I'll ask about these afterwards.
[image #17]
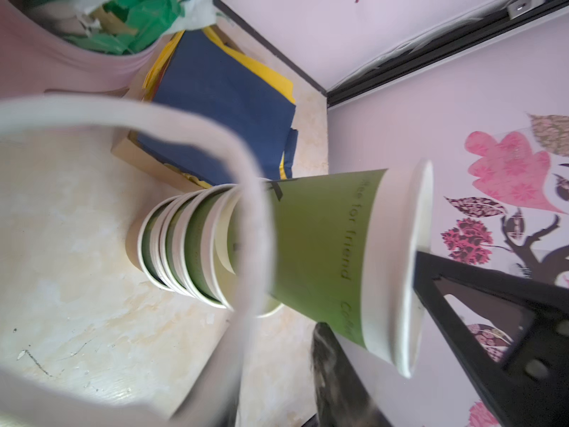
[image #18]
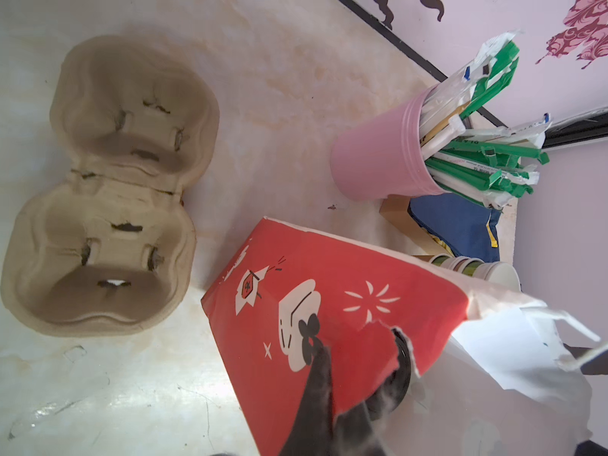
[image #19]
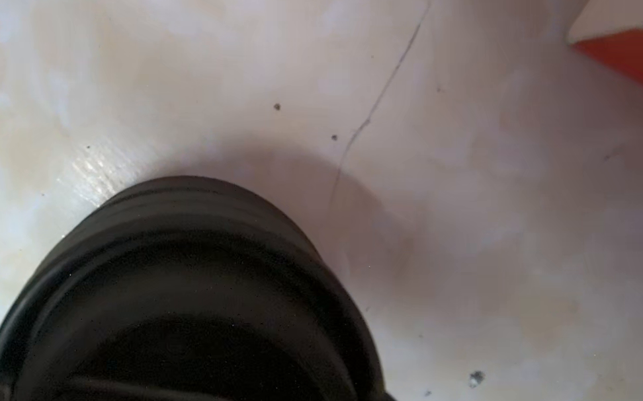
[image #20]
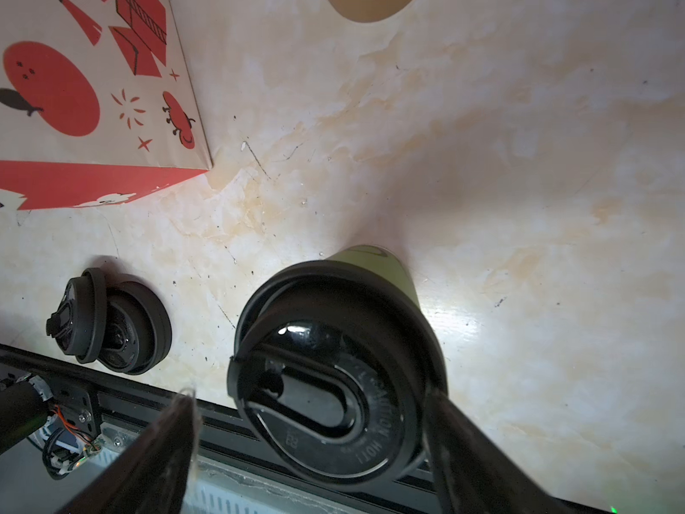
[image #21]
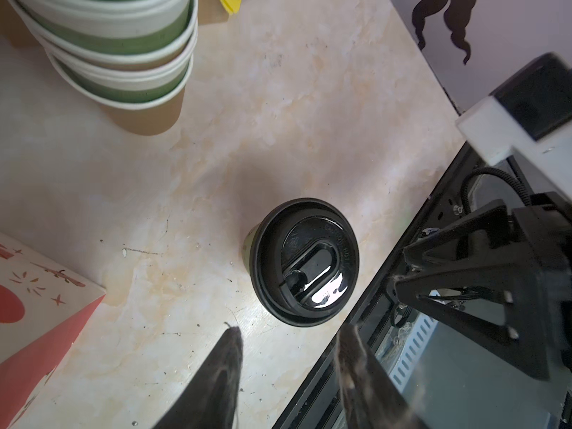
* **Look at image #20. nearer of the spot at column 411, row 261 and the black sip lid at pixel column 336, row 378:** black sip lid at pixel column 336, row 378
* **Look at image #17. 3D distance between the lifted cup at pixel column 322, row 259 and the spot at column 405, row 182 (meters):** 0.042
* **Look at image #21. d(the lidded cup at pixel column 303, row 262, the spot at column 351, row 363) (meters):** 0.088
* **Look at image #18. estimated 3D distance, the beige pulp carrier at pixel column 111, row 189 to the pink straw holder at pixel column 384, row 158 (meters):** 0.252
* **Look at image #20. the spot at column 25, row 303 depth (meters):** 0.329
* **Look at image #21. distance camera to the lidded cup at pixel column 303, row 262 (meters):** 0.165
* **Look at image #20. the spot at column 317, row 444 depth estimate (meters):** 0.109
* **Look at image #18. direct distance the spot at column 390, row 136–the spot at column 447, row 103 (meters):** 0.070
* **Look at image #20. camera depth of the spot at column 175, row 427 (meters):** 0.079
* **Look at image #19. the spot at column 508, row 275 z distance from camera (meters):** 0.145
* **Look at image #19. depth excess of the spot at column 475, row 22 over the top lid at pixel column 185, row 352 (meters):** 0.050
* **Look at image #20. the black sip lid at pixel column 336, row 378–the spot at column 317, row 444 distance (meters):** 0.028
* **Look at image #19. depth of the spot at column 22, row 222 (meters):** 0.123
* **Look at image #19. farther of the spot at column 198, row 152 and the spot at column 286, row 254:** spot at column 198, row 152
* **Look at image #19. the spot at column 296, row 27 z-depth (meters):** 0.122
